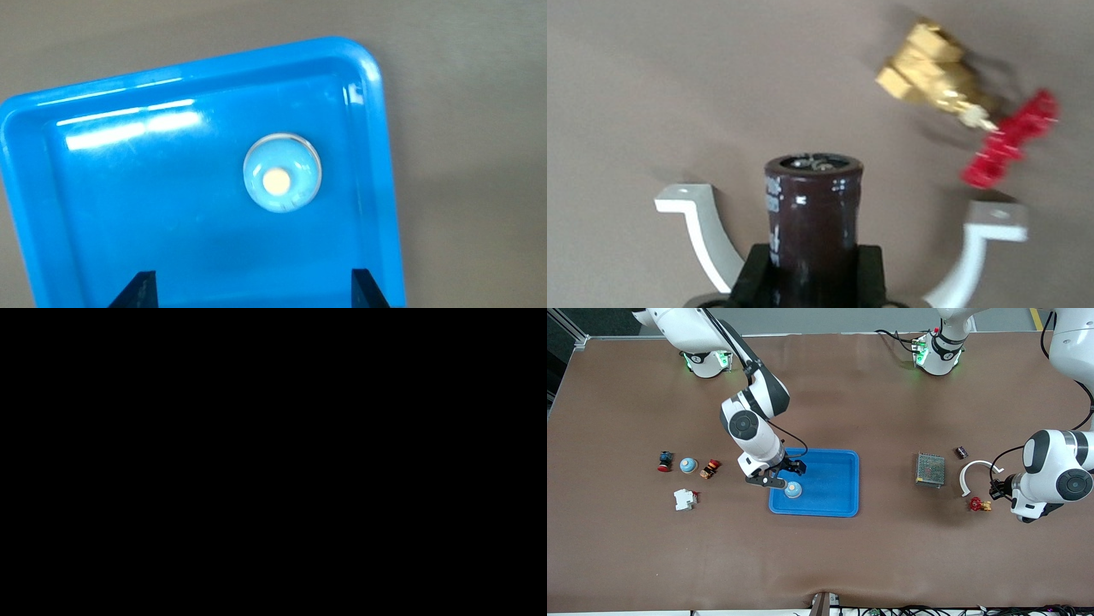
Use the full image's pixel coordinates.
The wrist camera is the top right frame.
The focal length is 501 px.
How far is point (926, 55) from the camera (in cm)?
21.9
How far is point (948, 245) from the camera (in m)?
0.266
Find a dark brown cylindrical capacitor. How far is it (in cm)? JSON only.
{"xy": [813, 238], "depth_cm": 13.8}
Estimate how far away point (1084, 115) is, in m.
0.229
